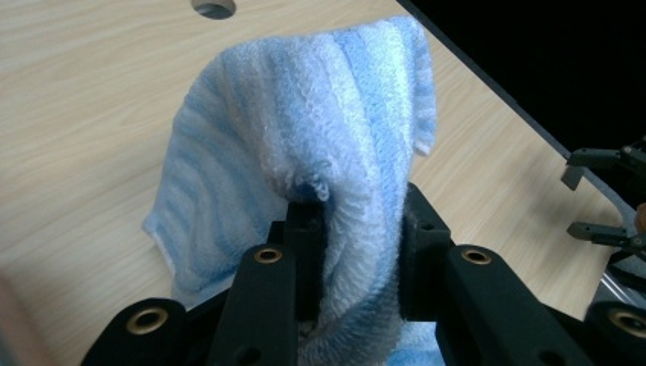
Which sits further from the lens, pixel [310, 104] or pixel [25, 261]? pixel [25, 261]
Depth-wise, pixel [393, 295] or pixel [6, 189]: which comes first? pixel [393, 295]
Judge whether pixel [486, 162] lies more than 30 centimetres away from the camera. Answer yes or no. Yes
Quick one: depth of pixel [290, 186] in centimetres? 8.7
How far off is pixel [486, 162] from pixel [393, 295] in centimetres? 36.1
